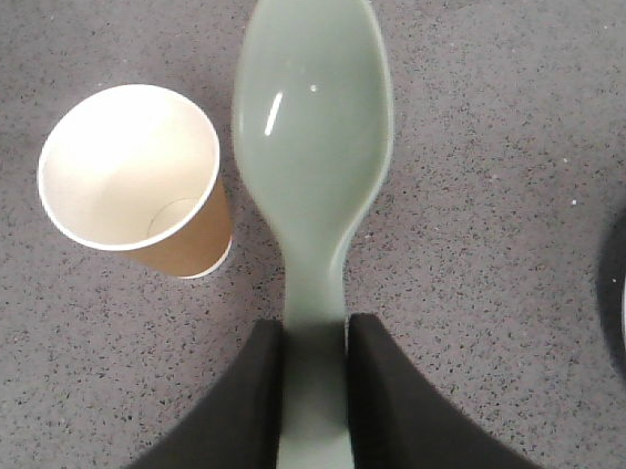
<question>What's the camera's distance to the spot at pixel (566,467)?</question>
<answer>Depth: 34.2 cm.</answer>
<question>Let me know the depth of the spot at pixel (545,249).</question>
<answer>Approximately 38.3 cm.</answer>
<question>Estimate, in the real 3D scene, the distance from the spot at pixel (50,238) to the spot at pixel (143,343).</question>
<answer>Just about 10.6 cm.</answer>
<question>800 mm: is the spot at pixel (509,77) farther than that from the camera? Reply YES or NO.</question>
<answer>NO</answer>
